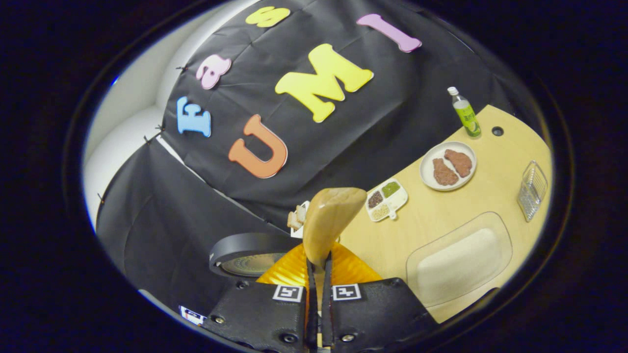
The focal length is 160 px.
- the plate located at <449, 165> camera distance: 37.9 cm
- the wooden spoon located at <327, 223> → the plate located at <449, 165> length: 53.5 cm
- Distance (the point at <308, 158>, the divided dish located at <386, 198>): 40.7 cm
- the wooden spoon located at <327, 223> range from camera: 8.9 cm
- the point at <308, 158> distance to camera: 73.8 cm
- the point at <362, 150> depth (from camera): 67.4 cm
